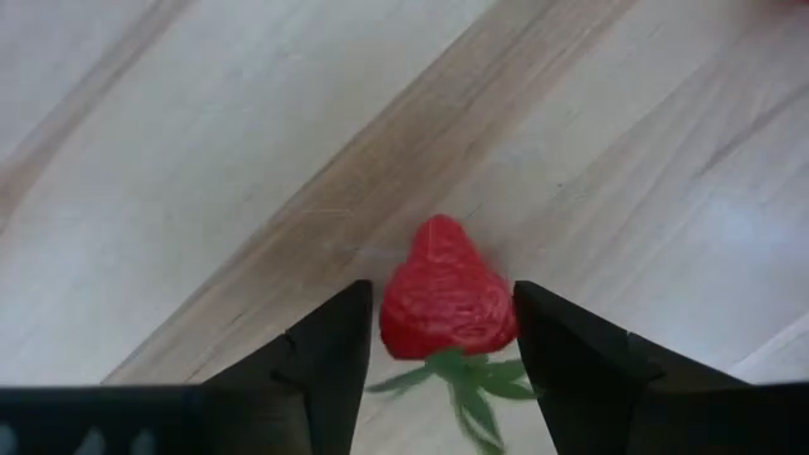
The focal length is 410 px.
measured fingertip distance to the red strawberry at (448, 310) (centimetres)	3.3
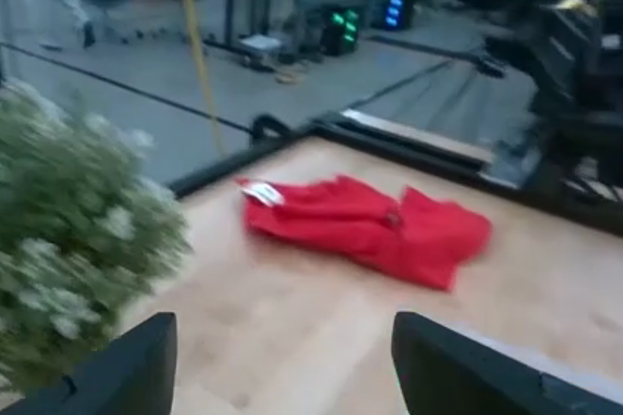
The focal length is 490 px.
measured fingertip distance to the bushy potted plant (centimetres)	17.4
